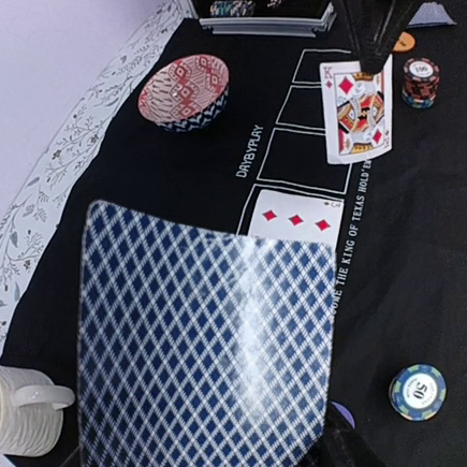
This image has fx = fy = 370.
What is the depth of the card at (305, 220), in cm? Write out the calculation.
Real size ≈ 8.4 cm
Edge pixels: (253, 212), (339, 225)
Size in pixels = √((339 - 253)² + (225 - 212)²) = 87 px
Distance = focal length × real size / size in pixels = 370 × 8.4 / 87 = 35.7 cm
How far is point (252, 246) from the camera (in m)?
0.077
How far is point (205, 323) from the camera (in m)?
0.071
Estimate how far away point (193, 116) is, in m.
0.390
